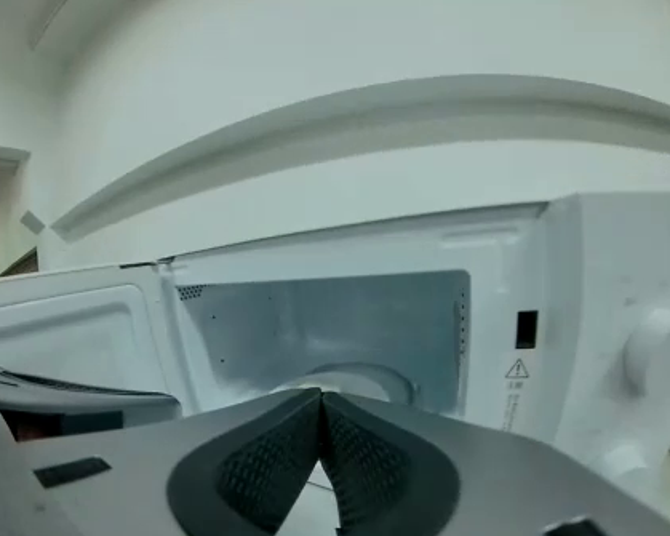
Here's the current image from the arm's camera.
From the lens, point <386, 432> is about 70 millimetres away.
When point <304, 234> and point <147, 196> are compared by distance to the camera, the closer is point <304, 234>.
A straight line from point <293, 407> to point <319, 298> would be 377 millimetres long.
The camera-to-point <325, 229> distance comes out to 155 millimetres.
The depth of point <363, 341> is 437 millimetres.
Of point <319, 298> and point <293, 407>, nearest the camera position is point <293, 407>.
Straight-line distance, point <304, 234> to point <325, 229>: 16 millimetres.
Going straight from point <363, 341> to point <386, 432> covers 379 millimetres.
